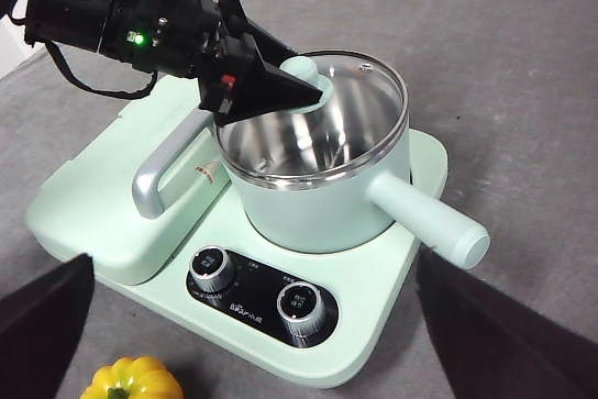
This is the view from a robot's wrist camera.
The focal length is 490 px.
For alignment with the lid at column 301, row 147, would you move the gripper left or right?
Right.
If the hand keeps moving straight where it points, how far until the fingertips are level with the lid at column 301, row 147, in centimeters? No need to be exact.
~29 cm.
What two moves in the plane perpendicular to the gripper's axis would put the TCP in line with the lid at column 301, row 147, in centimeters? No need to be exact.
Right: 4 cm / down: 8 cm.
